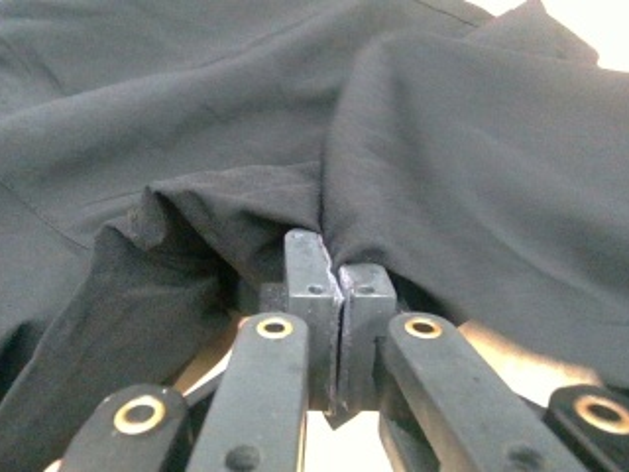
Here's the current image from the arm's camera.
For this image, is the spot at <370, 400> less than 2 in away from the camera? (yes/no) No
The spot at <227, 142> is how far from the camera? Approximately 7.7 in
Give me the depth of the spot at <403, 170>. Approximately 6.3 in
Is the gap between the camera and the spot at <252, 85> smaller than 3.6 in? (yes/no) No
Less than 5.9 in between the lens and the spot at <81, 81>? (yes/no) No
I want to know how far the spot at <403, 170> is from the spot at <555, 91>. Approximately 3.5 in
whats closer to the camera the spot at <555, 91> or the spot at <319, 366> The spot at <319, 366>
